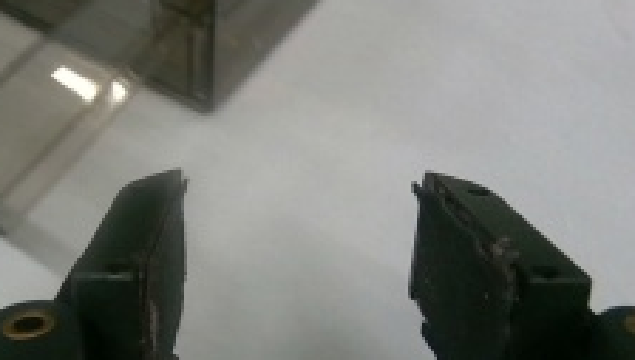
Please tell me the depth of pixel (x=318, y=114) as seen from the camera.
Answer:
19.9 cm
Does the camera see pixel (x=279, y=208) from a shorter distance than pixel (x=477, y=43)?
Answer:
yep
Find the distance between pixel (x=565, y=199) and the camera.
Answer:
19.4 cm
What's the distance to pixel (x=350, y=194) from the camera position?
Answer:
18.2 cm
